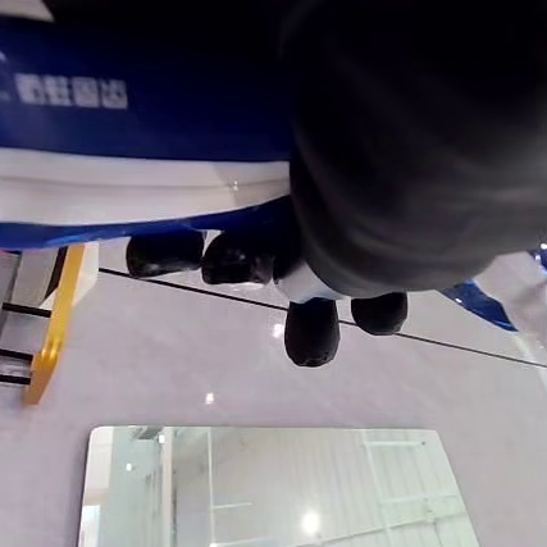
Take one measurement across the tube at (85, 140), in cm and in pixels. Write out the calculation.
Real span ≈ 3.9 cm
Edge pixels: (85, 33), (85, 241)
Apparent span = 241 − 33 = 208 px
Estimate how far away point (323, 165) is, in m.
0.073
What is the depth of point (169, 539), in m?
0.381
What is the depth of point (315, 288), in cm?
11.0
